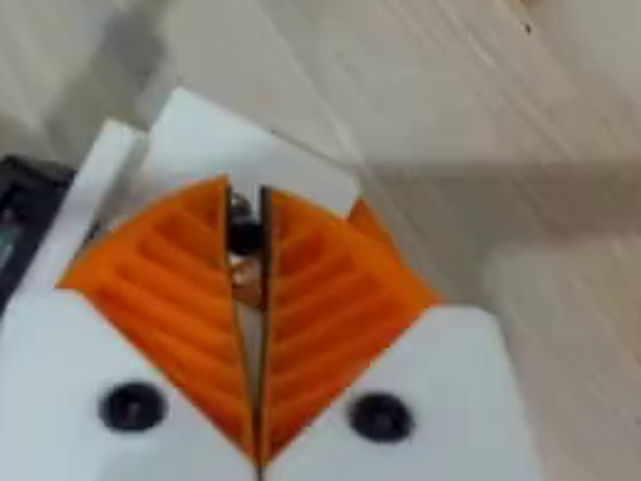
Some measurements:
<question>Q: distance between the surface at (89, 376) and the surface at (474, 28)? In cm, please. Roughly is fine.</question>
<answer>30 centimeters</answer>
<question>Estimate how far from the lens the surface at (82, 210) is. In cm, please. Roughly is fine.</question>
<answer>20 centimeters</answer>
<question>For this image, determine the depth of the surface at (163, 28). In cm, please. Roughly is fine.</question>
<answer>40 centimeters</answer>
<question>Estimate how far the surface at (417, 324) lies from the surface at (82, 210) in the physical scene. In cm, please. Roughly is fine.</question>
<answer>10 centimeters</answer>
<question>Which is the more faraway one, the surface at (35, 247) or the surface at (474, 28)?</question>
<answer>The surface at (474, 28)</answer>
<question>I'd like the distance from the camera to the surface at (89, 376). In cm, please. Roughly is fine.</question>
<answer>12 centimeters</answer>
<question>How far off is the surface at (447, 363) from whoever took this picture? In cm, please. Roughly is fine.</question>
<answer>13 centimeters</answer>
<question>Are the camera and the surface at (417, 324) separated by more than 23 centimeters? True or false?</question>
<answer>False</answer>
